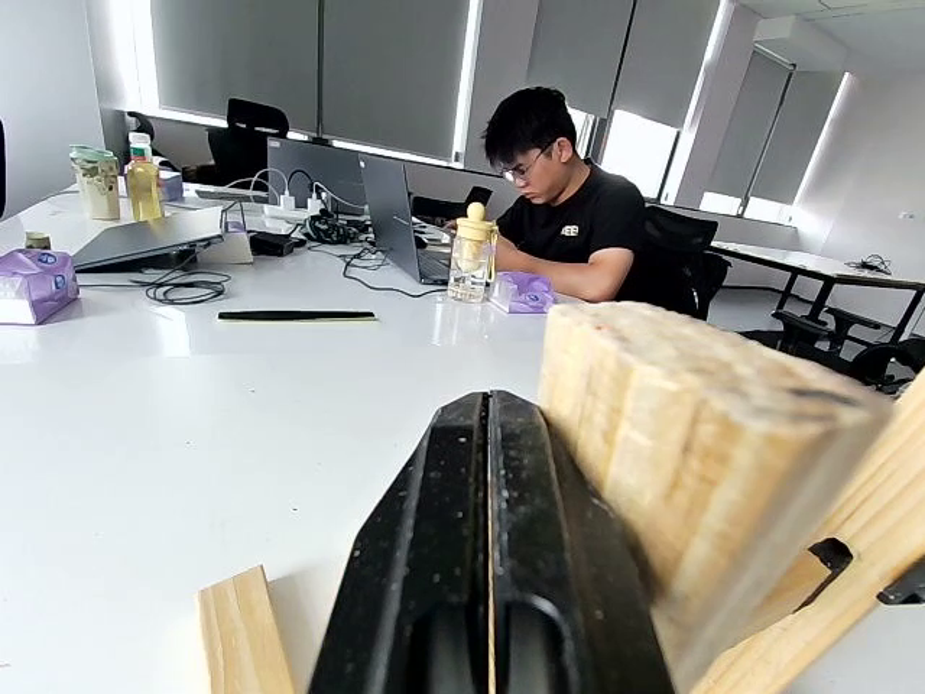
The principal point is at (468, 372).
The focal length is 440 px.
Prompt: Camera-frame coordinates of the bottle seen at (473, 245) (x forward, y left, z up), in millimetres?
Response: 842, 9, 252

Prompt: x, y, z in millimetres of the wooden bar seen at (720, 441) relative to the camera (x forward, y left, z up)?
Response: 60, -33, -9

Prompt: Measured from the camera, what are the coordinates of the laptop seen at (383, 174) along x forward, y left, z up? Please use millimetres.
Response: 941, 203, 433

